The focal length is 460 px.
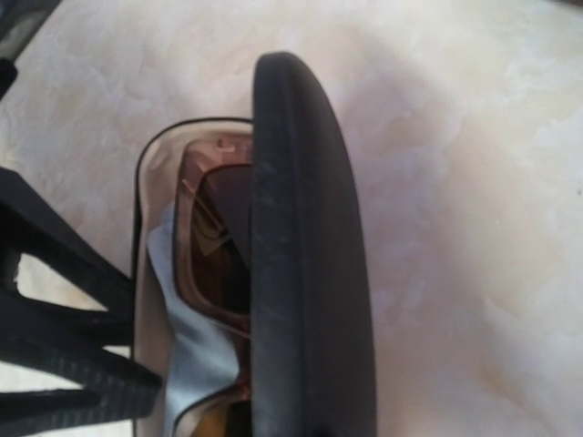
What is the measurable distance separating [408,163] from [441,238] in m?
0.029

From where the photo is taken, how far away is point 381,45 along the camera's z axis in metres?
0.175

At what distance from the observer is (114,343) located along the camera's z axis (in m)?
0.160

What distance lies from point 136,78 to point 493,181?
17.3cm

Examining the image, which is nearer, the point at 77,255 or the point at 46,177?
the point at 77,255

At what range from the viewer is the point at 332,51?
182mm

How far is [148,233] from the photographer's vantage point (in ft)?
0.471

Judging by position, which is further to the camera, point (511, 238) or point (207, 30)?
point (207, 30)

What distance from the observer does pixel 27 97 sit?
0.256 meters

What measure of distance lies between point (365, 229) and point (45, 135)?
18.8 centimetres

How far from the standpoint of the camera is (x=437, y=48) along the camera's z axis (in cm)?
16.6

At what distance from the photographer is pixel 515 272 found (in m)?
0.138

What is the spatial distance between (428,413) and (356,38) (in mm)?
142

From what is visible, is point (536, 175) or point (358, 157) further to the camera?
point (358, 157)

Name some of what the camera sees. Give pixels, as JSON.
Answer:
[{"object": "lid", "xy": [310, 273]}]

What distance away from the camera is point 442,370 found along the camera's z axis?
0.458 feet

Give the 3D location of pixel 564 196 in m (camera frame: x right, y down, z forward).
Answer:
(0.090, -0.007, 0.137)

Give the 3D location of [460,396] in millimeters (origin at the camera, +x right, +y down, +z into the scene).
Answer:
(54, 56, 135)
